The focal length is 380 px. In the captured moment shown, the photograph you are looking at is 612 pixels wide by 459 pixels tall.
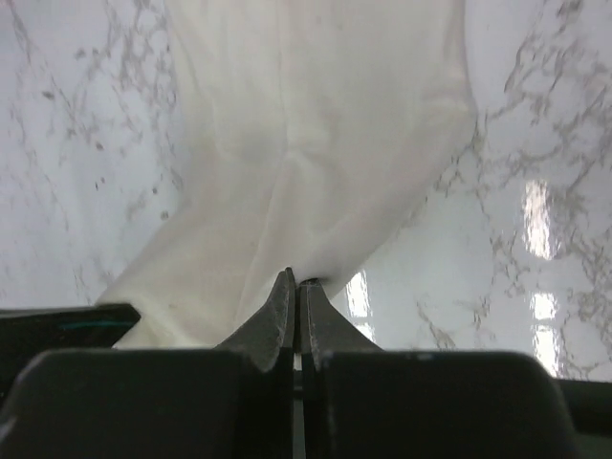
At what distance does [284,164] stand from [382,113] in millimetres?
80

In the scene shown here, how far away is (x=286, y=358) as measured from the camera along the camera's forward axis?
2.84 inches

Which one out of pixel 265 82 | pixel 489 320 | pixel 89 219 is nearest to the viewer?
pixel 489 320

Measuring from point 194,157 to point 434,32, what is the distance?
0.212 meters

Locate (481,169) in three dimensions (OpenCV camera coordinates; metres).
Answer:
(0.116, -0.040, 0.243)

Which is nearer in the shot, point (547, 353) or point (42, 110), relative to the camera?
point (547, 353)

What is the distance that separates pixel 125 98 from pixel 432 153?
0.286 meters

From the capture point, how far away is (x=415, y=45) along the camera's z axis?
24.4 centimetres

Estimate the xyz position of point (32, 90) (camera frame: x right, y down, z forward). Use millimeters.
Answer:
(-296, -153, 403)

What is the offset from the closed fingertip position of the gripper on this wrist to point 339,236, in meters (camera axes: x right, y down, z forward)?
(0.027, -0.016, 0.115)

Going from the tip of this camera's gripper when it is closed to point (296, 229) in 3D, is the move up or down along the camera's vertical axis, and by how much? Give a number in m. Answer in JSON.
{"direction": "up", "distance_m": 0.021}

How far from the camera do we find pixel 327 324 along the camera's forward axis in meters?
0.093

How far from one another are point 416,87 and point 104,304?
24.4cm

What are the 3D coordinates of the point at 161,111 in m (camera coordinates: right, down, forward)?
(-0.130, -0.108, 0.338)

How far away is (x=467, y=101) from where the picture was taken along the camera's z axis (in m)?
0.238

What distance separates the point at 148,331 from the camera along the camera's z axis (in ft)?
0.765

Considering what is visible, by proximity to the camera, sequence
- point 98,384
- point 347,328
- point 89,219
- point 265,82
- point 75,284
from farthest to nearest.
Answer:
point 75,284 > point 89,219 > point 265,82 > point 347,328 > point 98,384

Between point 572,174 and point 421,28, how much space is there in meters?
0.131

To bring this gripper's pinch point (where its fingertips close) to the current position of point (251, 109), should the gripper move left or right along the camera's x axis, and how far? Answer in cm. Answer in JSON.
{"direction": "left", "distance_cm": 4.0}

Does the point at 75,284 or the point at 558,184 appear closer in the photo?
the point at 558,184

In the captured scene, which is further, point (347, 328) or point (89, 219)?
point (89, 219)

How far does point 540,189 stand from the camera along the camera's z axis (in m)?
0.232

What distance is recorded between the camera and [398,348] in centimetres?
28.5

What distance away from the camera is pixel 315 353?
0.073m

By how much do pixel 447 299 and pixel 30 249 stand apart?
0.471 m

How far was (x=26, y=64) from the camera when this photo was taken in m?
0.401

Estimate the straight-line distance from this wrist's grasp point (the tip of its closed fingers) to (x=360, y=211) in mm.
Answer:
128
